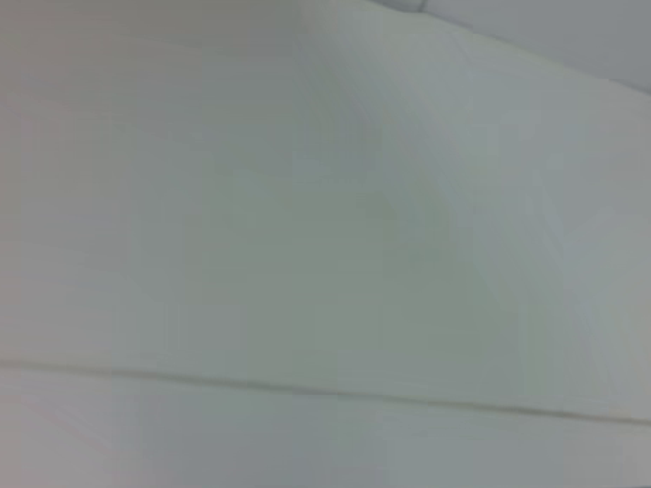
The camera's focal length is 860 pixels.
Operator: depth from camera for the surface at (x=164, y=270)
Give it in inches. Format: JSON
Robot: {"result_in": 15.4}
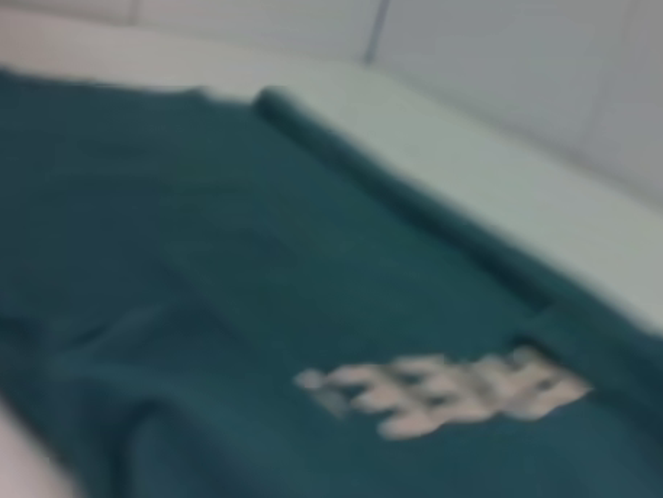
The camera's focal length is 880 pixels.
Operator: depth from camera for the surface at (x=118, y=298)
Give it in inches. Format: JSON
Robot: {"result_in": 17.1}
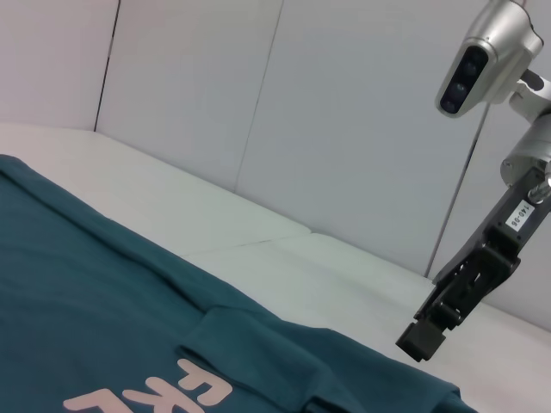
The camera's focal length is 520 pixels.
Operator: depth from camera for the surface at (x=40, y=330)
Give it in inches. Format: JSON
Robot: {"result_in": 14.8}
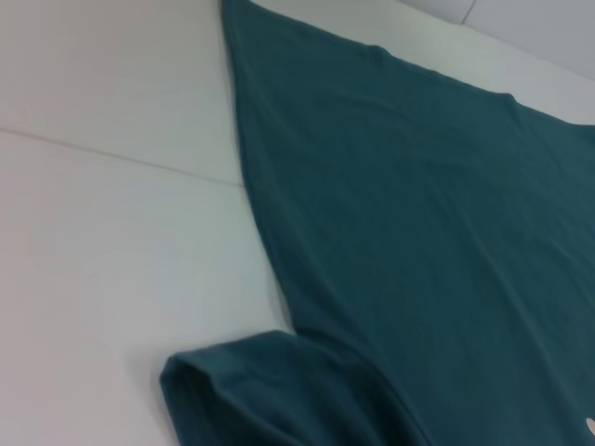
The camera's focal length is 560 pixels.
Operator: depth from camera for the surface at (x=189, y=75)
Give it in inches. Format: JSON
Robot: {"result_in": 16.8}
